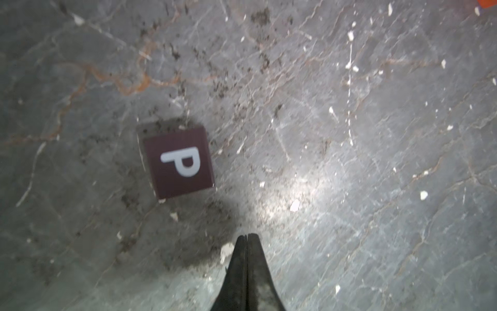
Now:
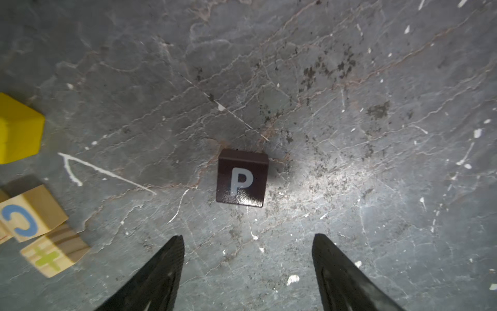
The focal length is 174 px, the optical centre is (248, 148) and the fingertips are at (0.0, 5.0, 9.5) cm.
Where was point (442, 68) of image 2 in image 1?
out of view
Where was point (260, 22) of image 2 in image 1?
out of view
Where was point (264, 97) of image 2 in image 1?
[134, 5]
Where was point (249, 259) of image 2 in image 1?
[160, 236]
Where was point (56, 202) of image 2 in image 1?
out of view
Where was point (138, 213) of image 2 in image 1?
out of view
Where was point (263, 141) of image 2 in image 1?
[143, 60]
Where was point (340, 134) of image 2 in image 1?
[230, 45]
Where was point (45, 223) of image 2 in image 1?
out of view
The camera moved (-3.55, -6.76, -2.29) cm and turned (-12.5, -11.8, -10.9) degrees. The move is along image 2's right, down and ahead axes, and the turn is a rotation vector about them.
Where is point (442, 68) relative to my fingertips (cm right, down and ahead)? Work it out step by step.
Match in image 1: out of view, so can't triangulate
Estimated depth ≈ 9.6 cm
Right of the camera ≈ 10.8 cm
Down from the camera ≈ -4.1 cm
From the fingertips = (right, down, depth) - fingertips = (10.8, -4.1, 9.6) - (0.0, 5.0, 9.5) = (10.8, -9.1, 0.1) cm
Between the fingers? no
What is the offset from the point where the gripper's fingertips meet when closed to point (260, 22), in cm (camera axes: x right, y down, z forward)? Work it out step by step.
Match in image 1: out of view, so can't triangulate
Estimated depth ≈ 9.3 cm
Right of the camera ≈ 0.6 cm
Down from the camera ≈ -6.3 cm
From the fingertips = (right, down, depth) - fingertips = (0.6, -6.3, 9.3) - (0.0, 5.0, 9.5) = (0.6, -11.3, -0.2) cm
Between the fingers? no
